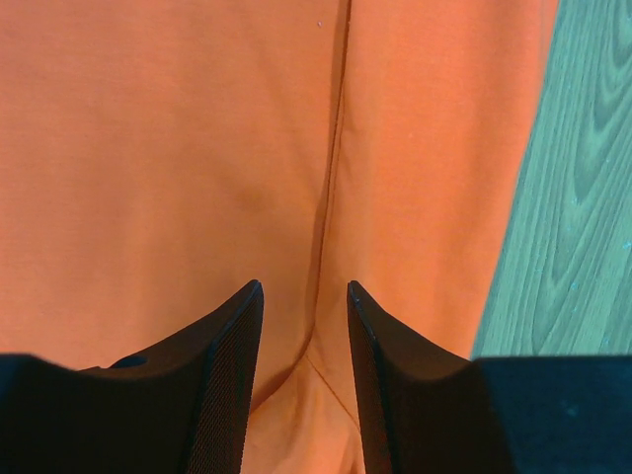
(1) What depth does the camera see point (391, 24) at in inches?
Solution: 6.2 in
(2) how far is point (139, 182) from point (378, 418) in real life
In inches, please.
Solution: 5.1 in
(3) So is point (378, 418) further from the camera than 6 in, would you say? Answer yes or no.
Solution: no
